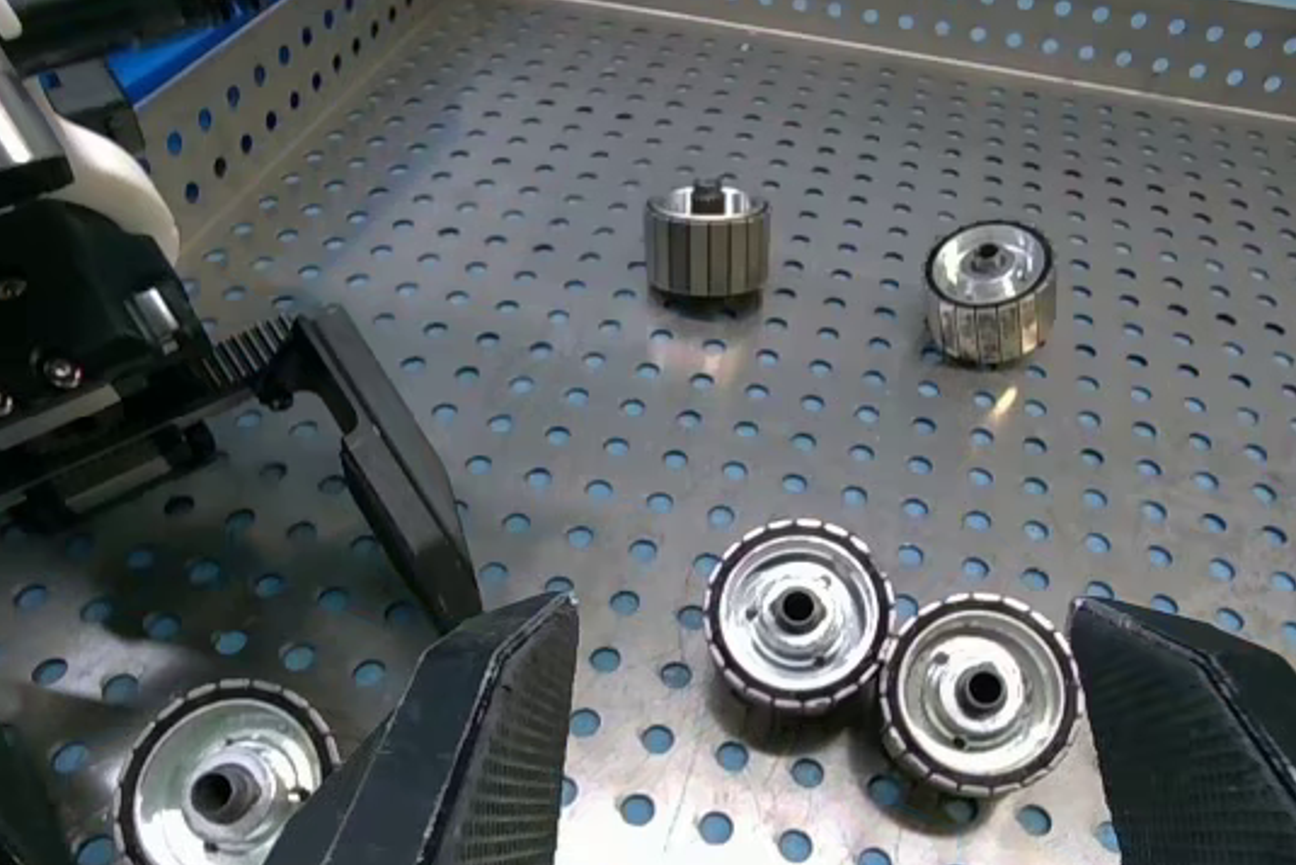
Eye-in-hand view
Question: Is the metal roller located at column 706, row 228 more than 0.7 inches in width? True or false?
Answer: True

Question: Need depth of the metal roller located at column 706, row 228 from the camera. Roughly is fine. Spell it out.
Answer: Ten inches

